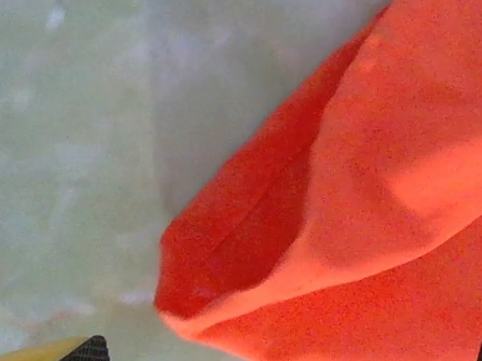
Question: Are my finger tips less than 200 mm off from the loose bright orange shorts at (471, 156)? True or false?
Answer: True.

